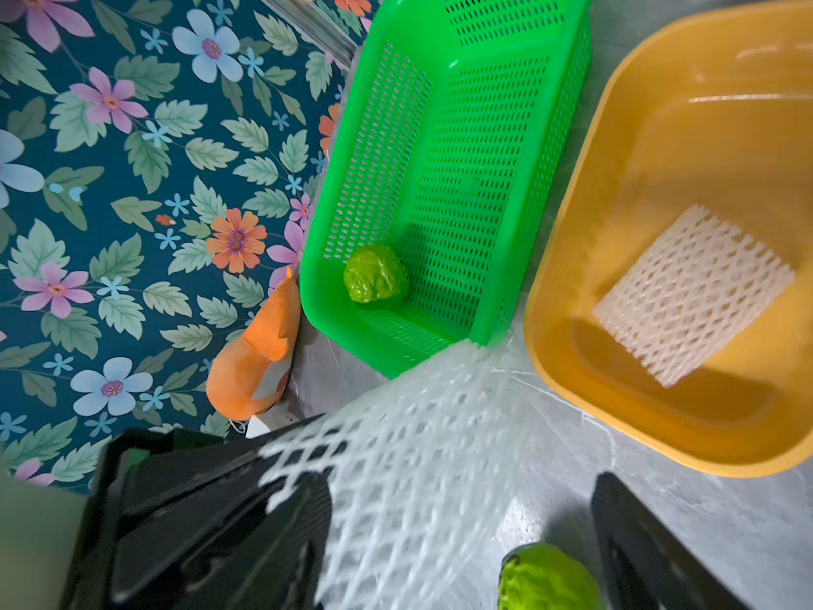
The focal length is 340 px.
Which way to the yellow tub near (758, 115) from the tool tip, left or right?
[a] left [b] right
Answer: [b]
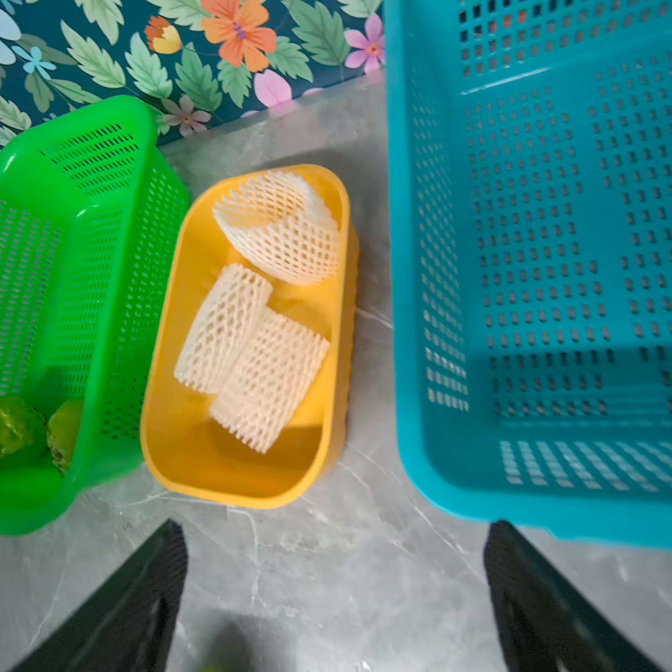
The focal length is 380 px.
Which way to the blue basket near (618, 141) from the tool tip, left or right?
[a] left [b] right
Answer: [b]
